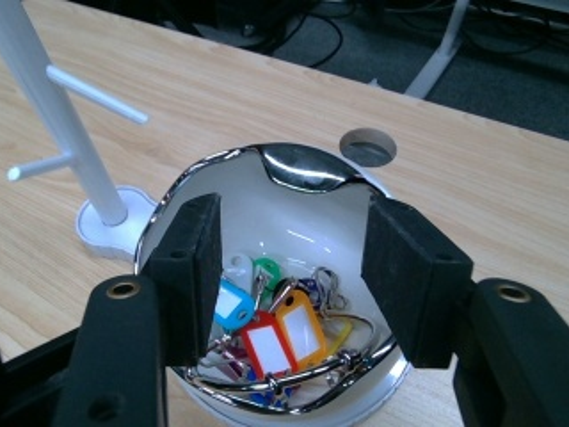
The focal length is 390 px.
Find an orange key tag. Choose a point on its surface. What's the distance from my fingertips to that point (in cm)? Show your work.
Where the fingertips would meet: pixel (293, 235), depth ≈ 11.2 cm
Orange key tag: pixel (297, 324), depth ≈ 20.3 cm
Forward = object depth - fingertip depth = 20.3 - 11.2 = 9.1 cm
Right of the fingertips ≈ 1.0 cm
Down from the fingertips ≈ 5.2 cm
Distance = √(forward² + right² + down²) = √(9.1² + 1.0² + 5.2²) = 10.5 cm
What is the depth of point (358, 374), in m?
0.146
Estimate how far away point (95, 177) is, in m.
0.253
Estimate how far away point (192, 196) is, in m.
0.205
